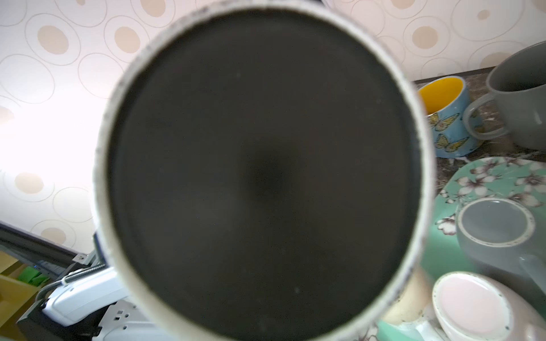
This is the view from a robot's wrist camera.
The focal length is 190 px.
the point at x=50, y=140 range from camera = 19.6 in
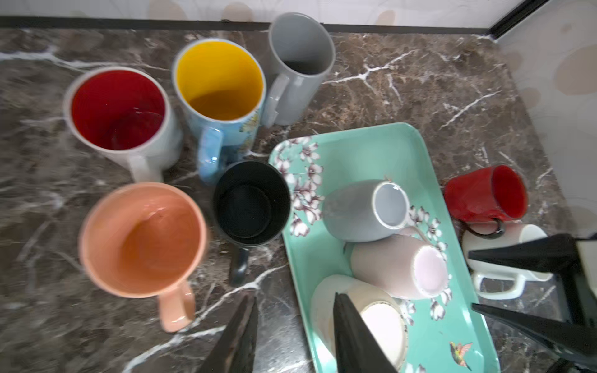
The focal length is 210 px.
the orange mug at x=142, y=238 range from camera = 9.6 in
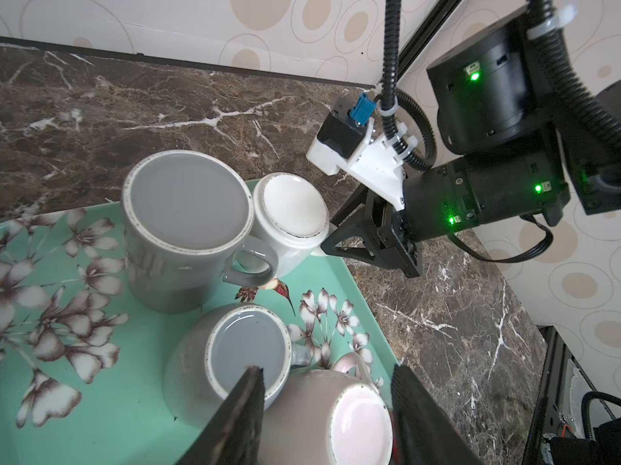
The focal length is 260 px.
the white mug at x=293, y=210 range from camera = 9.9 in
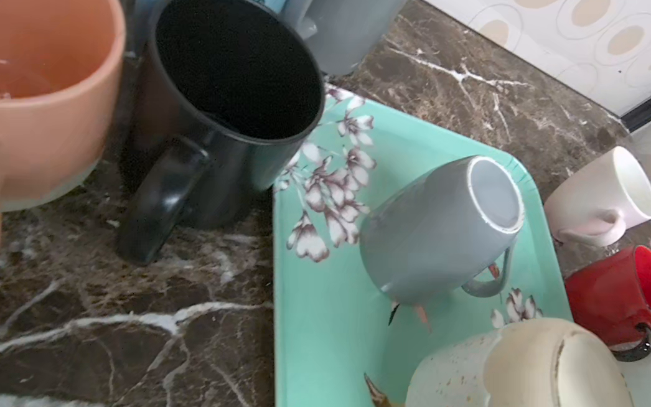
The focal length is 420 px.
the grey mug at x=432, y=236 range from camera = 9.9 in
